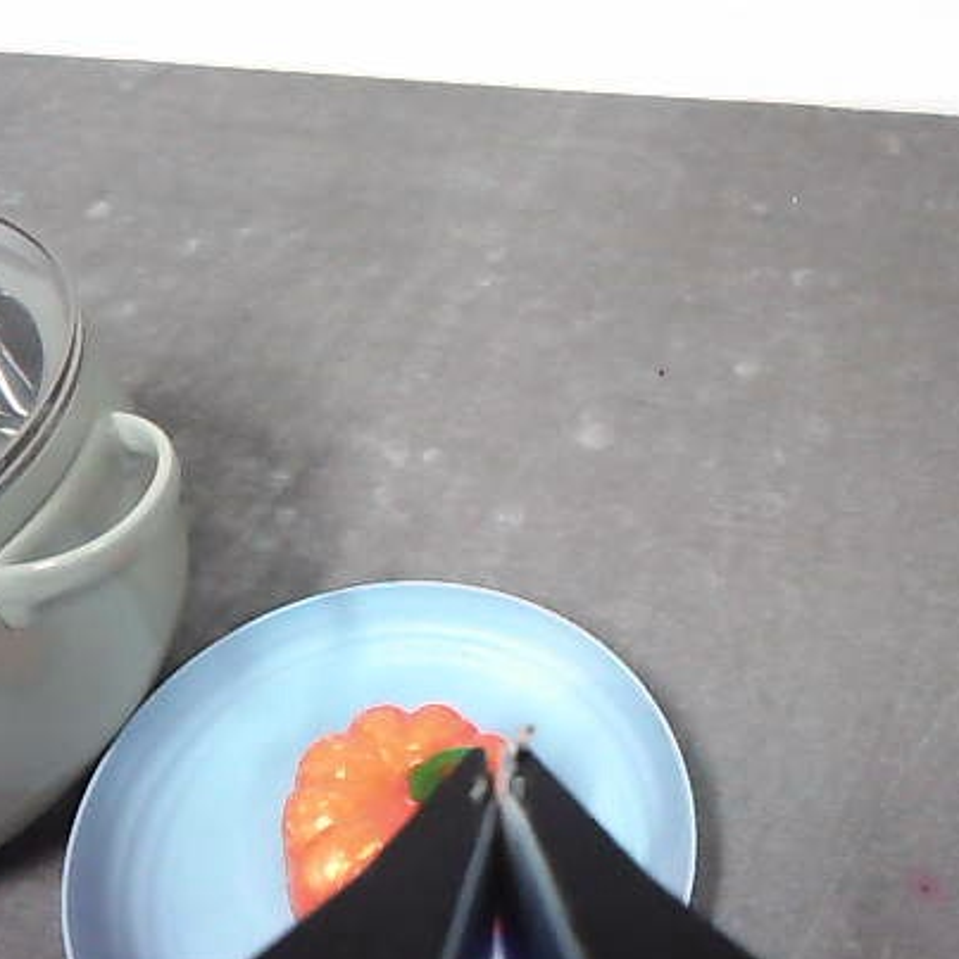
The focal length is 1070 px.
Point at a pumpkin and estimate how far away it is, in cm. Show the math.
Position in the image: (358, 798)
Edges: (283, 847), (462, 712)
Apparent size = sqrt((462 - 283)^2 + (847 - 712)^2) = 224 px
True size: about 6.6 cm
Depth = focal length * true size / apparent size = 1070 * 6.6 / 224 = 31.5 cm
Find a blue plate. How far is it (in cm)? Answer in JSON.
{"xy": [600, 715], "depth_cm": 38.2}
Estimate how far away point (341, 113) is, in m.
0.73
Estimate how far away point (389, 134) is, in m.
0.70
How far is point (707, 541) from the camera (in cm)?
44.8
